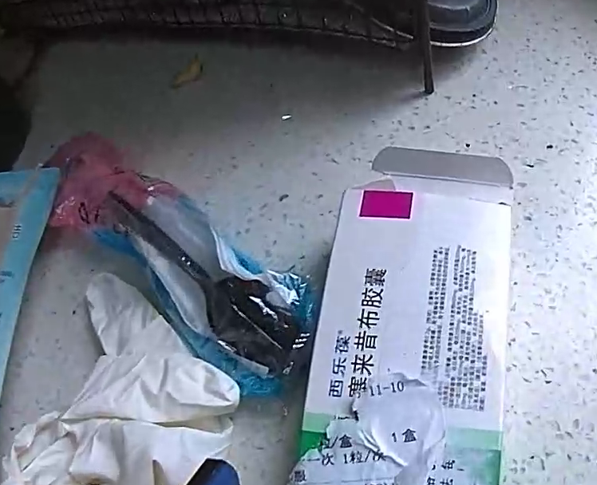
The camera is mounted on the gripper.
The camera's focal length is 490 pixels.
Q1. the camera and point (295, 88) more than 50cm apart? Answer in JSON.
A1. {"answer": false}

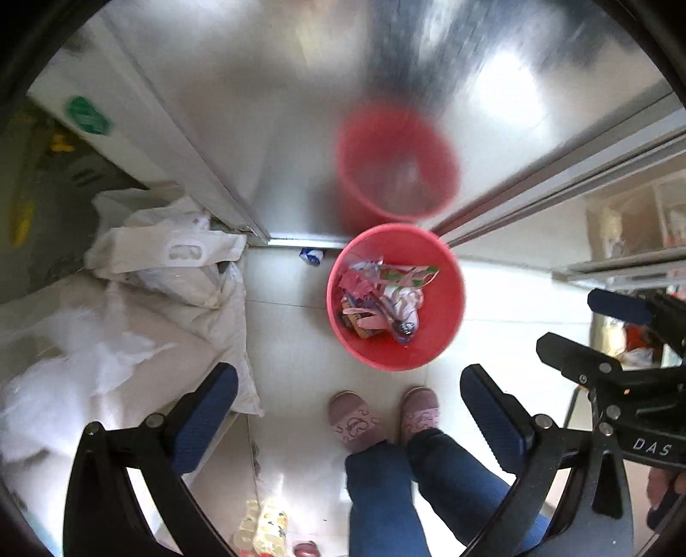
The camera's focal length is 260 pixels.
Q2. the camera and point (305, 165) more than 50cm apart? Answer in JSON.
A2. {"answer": false}

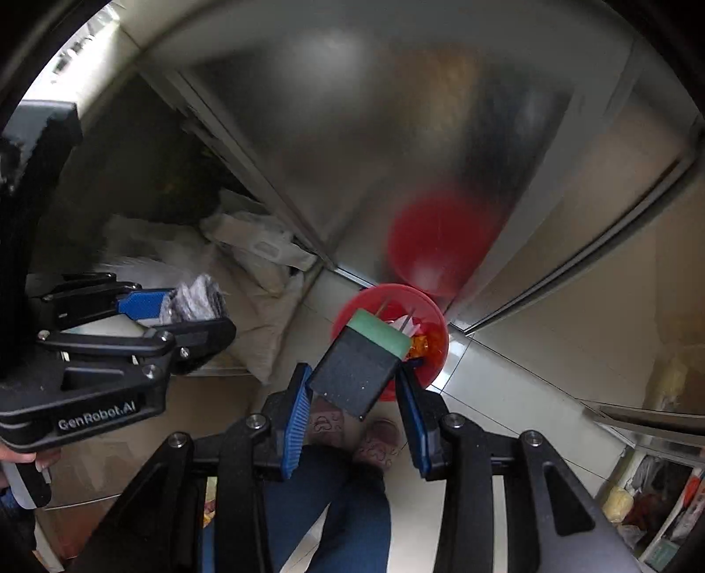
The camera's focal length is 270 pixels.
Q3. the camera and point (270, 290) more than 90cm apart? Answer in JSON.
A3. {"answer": false}

